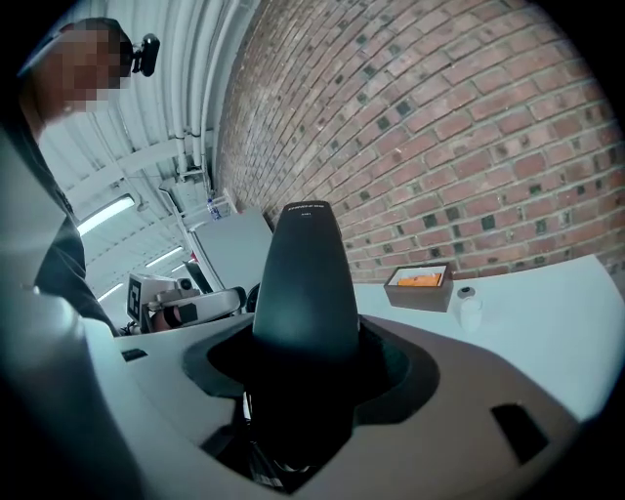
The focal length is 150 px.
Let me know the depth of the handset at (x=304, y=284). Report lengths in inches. I'd estimate 3.7 inches.
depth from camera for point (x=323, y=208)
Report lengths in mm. That's 134 millimeters.
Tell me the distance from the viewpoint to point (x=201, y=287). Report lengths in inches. About 82.9 inches from the camera.
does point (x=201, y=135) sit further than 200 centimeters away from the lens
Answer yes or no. No
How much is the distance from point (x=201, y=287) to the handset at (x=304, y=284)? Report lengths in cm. Straight line: 281.4 centimeters.
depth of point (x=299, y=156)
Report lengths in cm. I'd estimate 68.6 centimeters.
